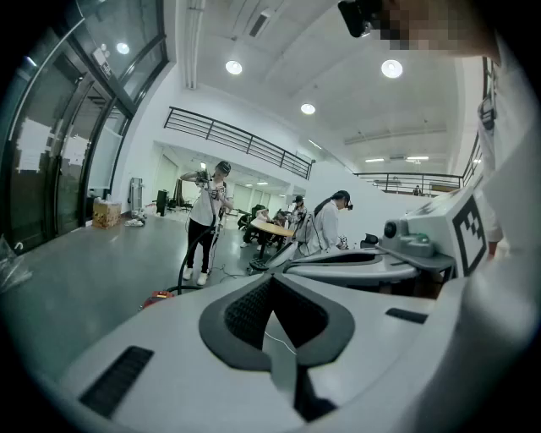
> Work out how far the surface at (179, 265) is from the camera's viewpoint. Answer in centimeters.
161.9 cm.
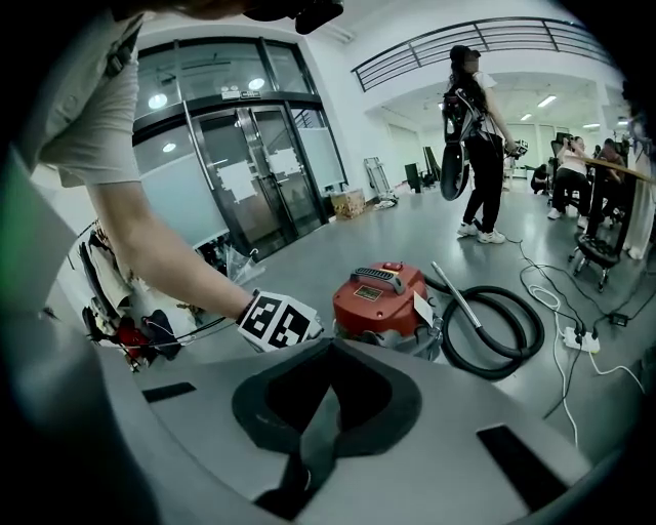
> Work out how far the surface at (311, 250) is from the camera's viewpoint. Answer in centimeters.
207.0 cm.
